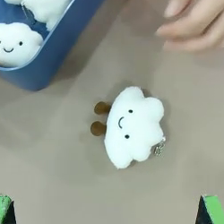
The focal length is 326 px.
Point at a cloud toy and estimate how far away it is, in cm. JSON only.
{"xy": [133, 125], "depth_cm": 39.6}
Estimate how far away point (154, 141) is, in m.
0.396
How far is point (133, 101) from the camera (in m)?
0.404
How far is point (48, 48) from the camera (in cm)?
39.6
